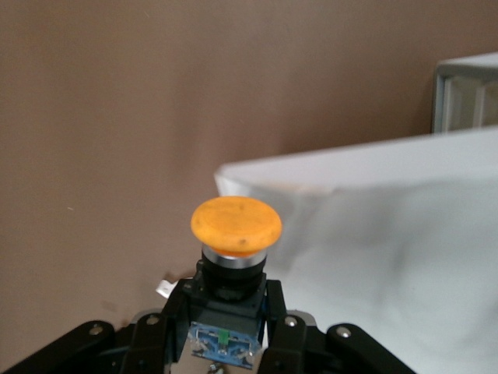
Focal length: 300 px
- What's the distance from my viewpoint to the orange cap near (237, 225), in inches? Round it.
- Approximately 5 inches.
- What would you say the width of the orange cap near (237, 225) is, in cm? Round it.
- Approximately 4 centimetres.
